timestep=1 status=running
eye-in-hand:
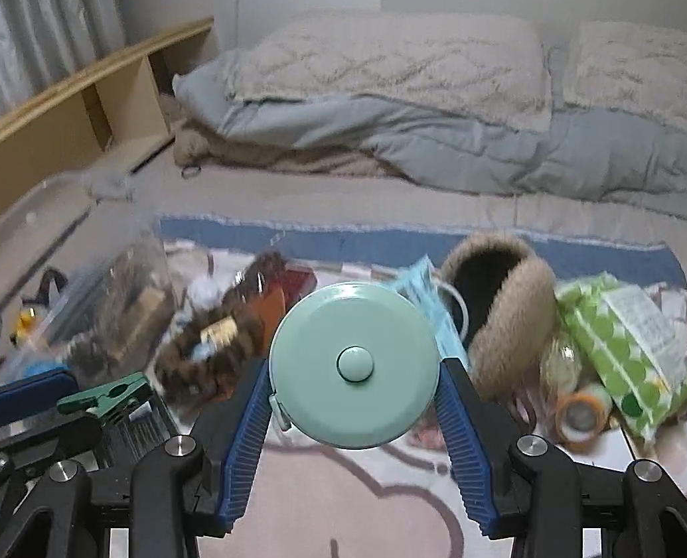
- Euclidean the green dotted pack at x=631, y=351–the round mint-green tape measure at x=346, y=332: 12.8 inches.
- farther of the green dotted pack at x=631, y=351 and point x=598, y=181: Point x=598, y=181.
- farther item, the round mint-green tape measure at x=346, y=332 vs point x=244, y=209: Point x=244, y=209.
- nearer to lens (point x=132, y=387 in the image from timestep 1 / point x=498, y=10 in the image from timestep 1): Point x=132, y=387 in the image from timestep 1.
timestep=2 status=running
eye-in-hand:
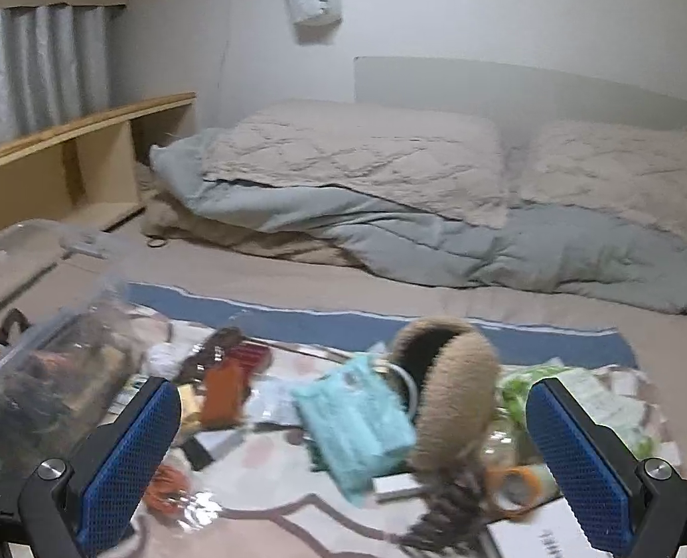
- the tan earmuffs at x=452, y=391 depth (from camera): 13.5 inches.
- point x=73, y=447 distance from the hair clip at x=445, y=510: 17.0 inches.
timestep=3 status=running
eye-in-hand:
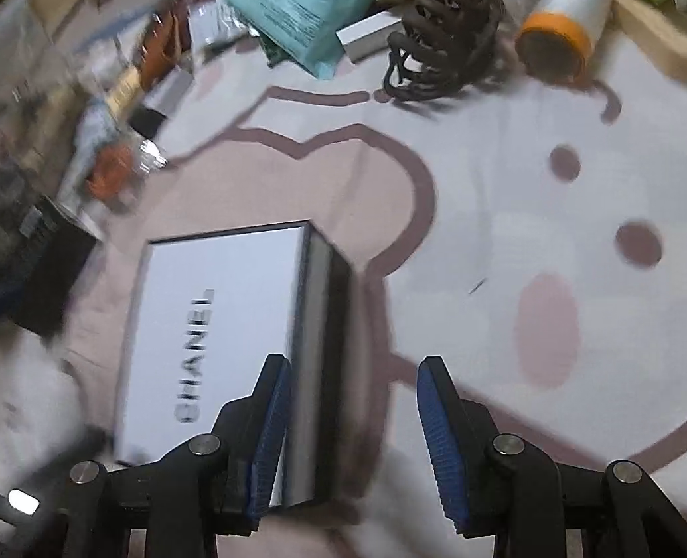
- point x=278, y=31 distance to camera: 10.5 inches.
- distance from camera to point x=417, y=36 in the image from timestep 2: 39.9 inches.
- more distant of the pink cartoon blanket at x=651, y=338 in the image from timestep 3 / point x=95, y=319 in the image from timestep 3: Point x=95, y=319 in the image from timestep 3.
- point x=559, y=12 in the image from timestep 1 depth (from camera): 32.0 inches.
